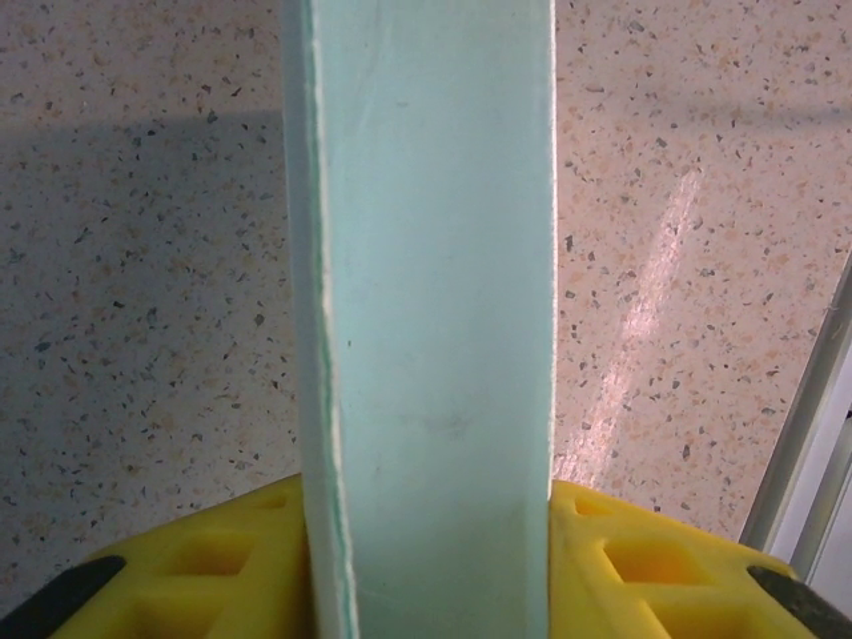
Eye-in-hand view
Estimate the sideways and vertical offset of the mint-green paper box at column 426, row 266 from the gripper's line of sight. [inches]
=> left by 0.0, then up by 1.8
